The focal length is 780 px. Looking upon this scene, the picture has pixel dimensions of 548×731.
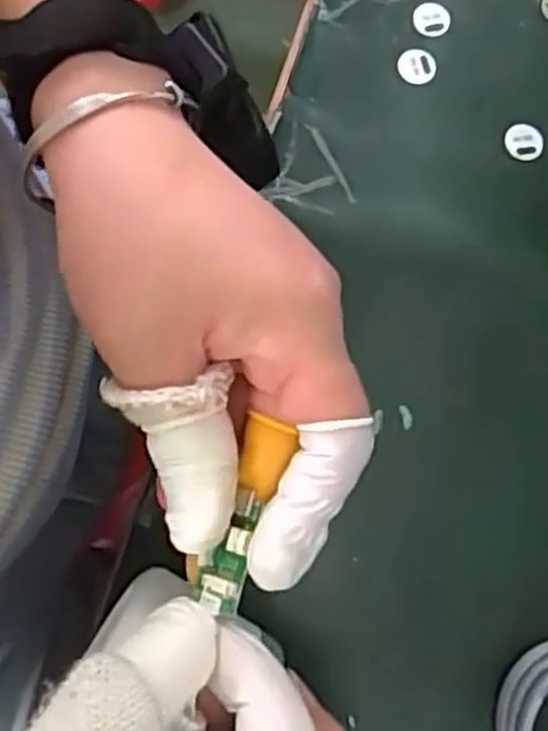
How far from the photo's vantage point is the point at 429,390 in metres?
0.320

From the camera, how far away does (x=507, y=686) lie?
0.308 meters

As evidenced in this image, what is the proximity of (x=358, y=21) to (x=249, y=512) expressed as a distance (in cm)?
23.1

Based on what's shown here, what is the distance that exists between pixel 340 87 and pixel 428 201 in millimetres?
65

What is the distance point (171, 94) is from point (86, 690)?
0.523ft

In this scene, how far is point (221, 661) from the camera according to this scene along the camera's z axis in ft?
0.721

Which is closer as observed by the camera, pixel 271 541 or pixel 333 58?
pixel 271 541

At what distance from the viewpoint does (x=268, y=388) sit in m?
0.222

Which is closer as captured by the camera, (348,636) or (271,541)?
(271,541)

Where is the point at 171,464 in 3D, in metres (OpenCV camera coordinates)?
(-0.028, 0.026, 0.224)

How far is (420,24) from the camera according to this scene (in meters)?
0.337

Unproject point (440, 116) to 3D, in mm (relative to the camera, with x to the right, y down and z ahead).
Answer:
(74, -111, 333)

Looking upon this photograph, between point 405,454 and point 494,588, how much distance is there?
5.9 centimetres

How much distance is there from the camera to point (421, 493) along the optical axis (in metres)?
0.317

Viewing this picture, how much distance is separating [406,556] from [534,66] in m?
0.222

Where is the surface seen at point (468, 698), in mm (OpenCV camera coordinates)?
(71, 118, 310)

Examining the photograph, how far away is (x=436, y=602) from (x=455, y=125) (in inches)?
7.68

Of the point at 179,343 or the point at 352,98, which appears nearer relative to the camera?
the point at 179,343

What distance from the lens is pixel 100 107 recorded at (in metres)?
0.216

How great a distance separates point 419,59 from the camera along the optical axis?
0.336 metres

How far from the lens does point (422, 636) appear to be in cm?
31.1
